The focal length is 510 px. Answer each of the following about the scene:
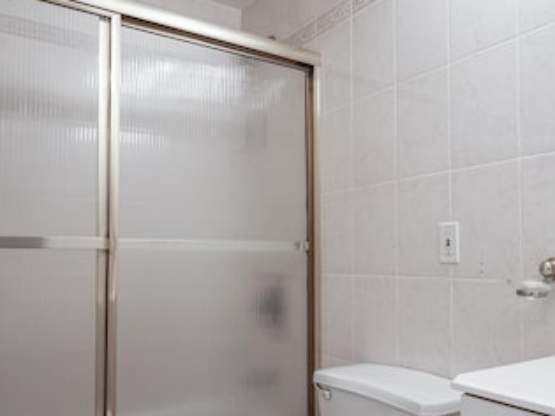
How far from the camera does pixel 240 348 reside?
180cm

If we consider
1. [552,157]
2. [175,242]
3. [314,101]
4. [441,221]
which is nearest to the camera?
[552,157]

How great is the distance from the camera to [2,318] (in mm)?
1488

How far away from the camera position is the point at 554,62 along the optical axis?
44.6 inches

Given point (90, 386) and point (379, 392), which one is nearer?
point (379, 392)

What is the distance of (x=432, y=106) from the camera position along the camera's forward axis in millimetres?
1473

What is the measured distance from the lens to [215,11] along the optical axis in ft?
8.76

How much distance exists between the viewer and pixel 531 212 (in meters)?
1.16

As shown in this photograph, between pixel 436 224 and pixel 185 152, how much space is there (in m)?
0.85

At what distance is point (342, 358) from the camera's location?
70.8 inches

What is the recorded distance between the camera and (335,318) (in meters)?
1.86

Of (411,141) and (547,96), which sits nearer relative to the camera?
(547,96)

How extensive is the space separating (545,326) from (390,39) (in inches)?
40.7

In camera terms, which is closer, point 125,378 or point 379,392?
point 379,392

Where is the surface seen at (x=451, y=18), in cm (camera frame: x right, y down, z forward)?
(50, -54, 143)

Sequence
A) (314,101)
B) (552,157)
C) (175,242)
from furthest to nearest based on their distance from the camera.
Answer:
(314,101) > (175,242) > (552,157)

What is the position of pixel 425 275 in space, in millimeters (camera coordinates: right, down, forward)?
(445, 203, 1463)

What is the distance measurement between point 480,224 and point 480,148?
20 cm

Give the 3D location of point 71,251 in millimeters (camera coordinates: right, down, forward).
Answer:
(-574, 130, 1576)

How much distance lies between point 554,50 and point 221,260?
1.19m

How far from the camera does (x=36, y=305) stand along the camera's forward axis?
152 cm

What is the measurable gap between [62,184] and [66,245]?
6.9 inches

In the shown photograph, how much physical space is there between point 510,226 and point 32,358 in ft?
4.38
